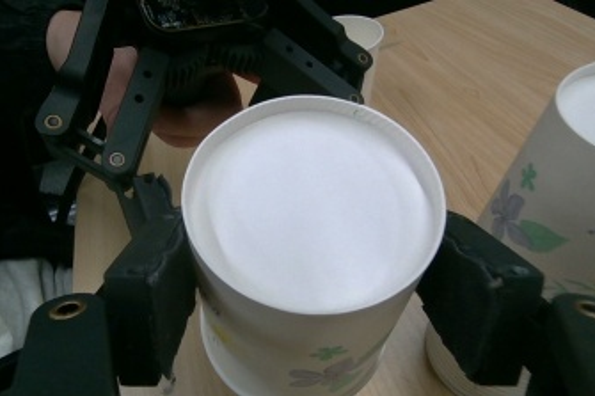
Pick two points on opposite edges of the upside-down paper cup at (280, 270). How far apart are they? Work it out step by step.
Real span ≈ 8.4 cm
Edges: (224, 381), (363, 107)
Span in pixels = √((363 - 224)² + (381 - 107)²) = 307 px
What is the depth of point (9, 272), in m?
0.31
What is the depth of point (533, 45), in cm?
42.3
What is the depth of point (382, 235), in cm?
8.0
